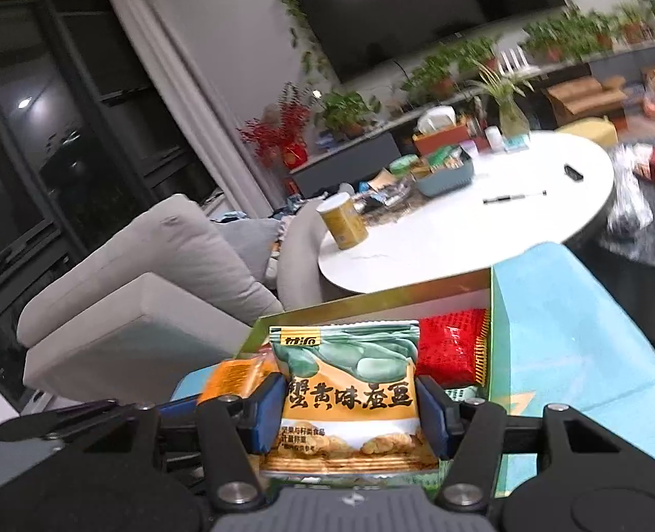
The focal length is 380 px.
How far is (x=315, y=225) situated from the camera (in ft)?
3.342

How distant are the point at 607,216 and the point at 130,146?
2.111m

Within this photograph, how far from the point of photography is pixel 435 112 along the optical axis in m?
1.108

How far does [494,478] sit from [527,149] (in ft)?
3.461

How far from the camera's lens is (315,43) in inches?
82.99

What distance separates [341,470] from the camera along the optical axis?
11.4 centimetres

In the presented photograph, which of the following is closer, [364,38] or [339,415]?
[339,415]

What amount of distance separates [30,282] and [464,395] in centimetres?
142.6

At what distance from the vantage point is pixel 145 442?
6.9 centimetres

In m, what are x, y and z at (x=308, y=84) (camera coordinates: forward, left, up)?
(2.248, 0.135, 1.152)

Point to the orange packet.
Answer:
[233, 376]

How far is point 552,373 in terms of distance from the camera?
261 mm

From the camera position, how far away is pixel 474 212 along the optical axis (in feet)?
2.514

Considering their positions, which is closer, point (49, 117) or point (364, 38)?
point (49, 117)

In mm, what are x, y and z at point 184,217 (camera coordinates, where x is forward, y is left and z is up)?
(578, 228, 78)

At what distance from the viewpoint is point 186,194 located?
2.179 m

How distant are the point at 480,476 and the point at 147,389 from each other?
78.6 cm

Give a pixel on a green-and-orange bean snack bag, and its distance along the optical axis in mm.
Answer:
(346, 391), 129 mm

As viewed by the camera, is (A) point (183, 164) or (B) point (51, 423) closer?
(B) point (51, 423)
